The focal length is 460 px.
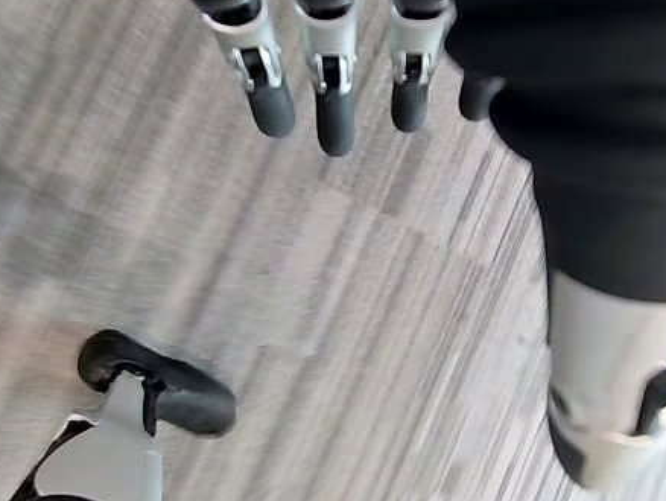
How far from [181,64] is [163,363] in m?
0.356

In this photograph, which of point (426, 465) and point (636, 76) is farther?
point (426, 465)

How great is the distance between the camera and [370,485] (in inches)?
29.63

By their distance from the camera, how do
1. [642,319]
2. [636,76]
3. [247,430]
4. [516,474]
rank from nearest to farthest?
[636,76]
[642,319]
[247,430]
[516,474]

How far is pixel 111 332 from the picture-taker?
1.901 ft

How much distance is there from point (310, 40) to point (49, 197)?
1.593 feet

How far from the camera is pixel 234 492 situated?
26.73 inches

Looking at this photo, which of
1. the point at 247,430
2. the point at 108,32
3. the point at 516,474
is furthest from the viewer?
the point at 516,474

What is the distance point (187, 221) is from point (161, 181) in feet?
0.181

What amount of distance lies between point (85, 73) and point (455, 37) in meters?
0.570

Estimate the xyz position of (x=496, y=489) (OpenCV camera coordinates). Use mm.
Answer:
(300, 433, 841)

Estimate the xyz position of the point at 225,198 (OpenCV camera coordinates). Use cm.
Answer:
(-13.3, -6.6, 59.6)

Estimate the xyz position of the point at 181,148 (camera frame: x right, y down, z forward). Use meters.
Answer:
(-0.179, -0.124, 0.571)

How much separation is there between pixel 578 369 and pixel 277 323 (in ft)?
1.917

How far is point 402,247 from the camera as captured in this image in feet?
2.270

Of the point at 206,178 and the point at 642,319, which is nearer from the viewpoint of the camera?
the point at 642,319

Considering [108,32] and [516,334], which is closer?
[108,32]

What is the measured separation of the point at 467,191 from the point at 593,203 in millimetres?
682

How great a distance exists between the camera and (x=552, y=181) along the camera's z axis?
0.214 feet

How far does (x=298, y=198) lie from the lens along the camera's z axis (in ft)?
2.050

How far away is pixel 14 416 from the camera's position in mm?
572

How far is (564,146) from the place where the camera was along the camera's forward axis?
0.060 meters

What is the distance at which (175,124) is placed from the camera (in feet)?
1.853
